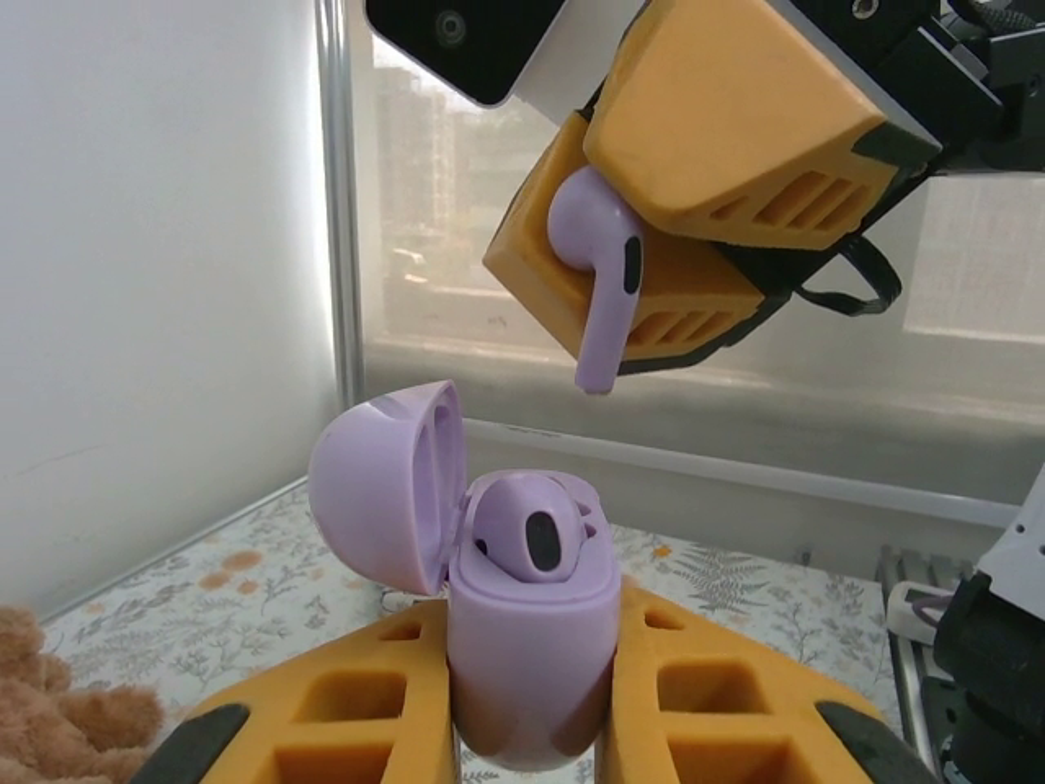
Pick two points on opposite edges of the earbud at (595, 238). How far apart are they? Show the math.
Real span: about 2.9 cm
Opposite edges: (583, 169), (619, 365)
Span in pixels = sqrt((619 - 583)^2 + (365 - 169)^2) = 199 px
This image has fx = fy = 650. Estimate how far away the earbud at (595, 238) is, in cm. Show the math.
Depth = focal length * real span / span in pixels = 650 * 2.9 / 199 = 9.5 cm
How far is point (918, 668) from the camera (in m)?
0.544
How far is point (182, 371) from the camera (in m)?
0.737
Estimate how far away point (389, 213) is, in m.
0.917
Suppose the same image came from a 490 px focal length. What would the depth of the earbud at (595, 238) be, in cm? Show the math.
Depth = focal length * real span / span in pixels = 490 * 2.9 / 199 = 7.1 cm
